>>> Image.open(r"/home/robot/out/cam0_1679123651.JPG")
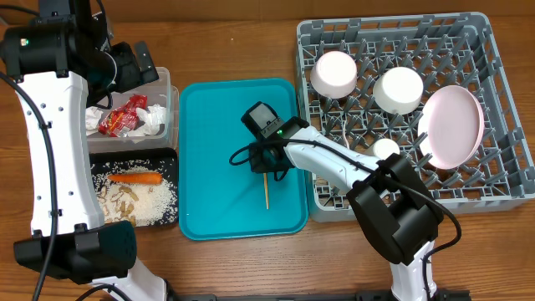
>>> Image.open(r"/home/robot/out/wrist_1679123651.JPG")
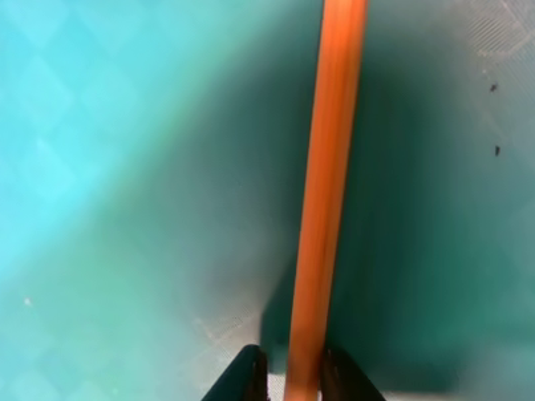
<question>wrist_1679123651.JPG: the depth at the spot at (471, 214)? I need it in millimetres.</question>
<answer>81 mm</answer>
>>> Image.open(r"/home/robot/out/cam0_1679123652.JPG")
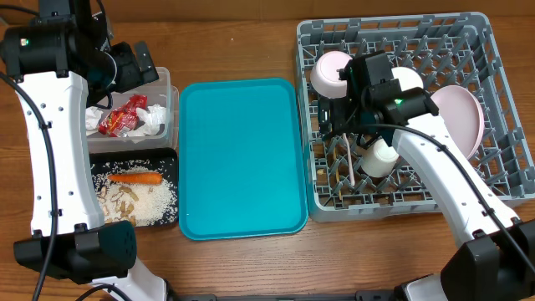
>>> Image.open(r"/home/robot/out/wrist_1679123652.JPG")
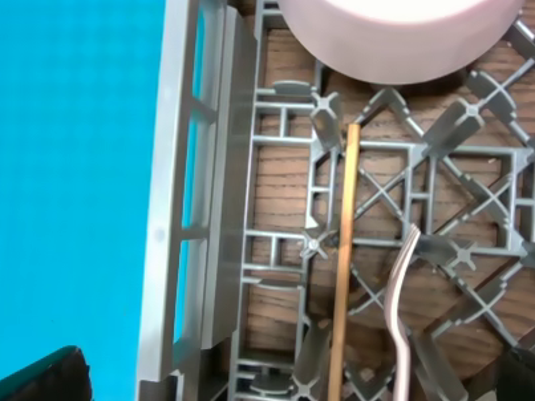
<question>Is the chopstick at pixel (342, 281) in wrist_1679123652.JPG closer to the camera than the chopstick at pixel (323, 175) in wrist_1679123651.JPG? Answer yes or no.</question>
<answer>no</answer>
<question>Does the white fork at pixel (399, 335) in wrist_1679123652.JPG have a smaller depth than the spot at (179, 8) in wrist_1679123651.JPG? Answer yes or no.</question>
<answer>no</answer>
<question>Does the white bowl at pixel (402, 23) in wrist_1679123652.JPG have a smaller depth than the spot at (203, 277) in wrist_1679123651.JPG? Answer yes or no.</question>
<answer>no</answer>
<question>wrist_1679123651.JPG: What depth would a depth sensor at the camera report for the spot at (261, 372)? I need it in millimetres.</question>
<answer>91 mm</answer>
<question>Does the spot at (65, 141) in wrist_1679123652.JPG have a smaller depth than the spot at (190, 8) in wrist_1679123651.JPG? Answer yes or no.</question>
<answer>no</answer>
